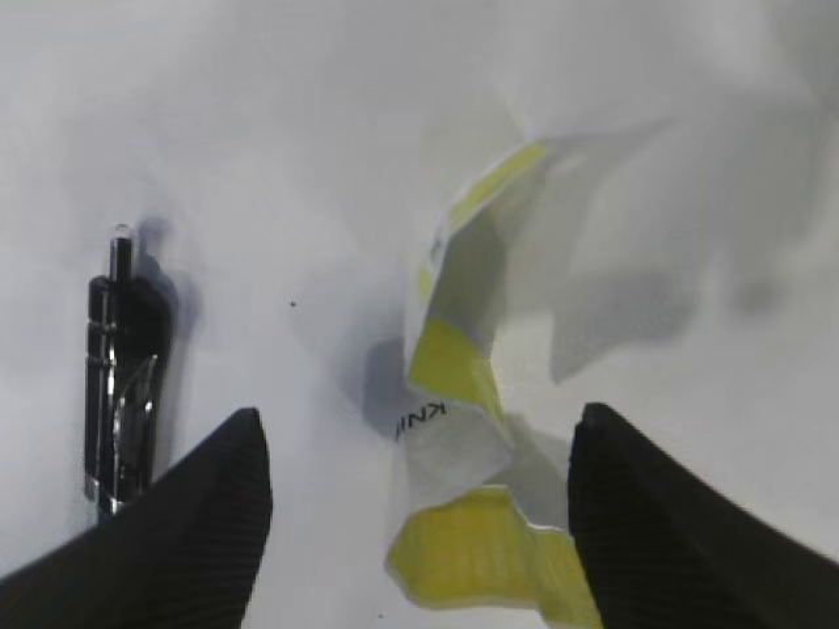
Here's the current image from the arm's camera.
Input: Along the line the hand is pointing, how far ahead of the fingertips does the pen lie (mm)? Return JSON.
Output: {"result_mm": 15}
Input: Which side would I find the pen on relative to my fingers, left or right? Return JSON.
Output: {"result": "left"}
